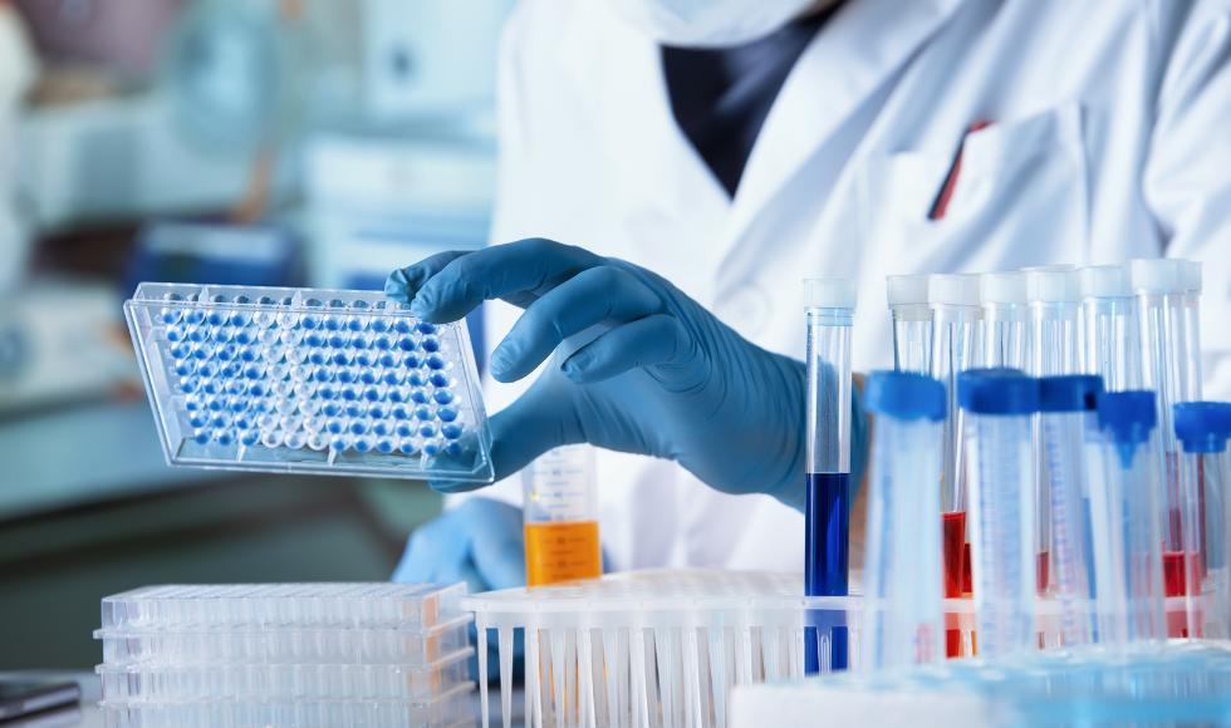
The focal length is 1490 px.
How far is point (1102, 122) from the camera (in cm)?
73.9
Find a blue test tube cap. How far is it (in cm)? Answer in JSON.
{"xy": [905, 396], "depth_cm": 42.3}
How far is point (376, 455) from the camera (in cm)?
54.5
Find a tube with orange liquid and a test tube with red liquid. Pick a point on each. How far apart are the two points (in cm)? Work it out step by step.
Tube with orange liquid: pixel (562, 516), depth ≈ 60.7 cm
Test tube with red liquid: pixel (946, 369), depth ≈ 50.4 cm
Gap across the image ≈ 14.7 cm
Depth gap = 60.7 - 50.4 = 10.3 cm
Total distance = √(gap across the image² + depth gap²) = √(14.7² + 10.3²) = 17.9 cm
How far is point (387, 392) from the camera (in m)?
0.532
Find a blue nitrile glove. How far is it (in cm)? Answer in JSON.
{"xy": [626, 367], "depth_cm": 52.4}
